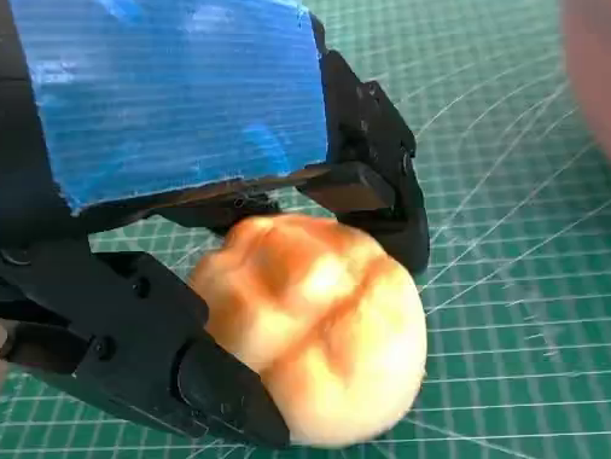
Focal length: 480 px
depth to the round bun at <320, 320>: 11.6 centimeters
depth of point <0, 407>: 18.6 centimeters
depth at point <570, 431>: 14.2 centimeters
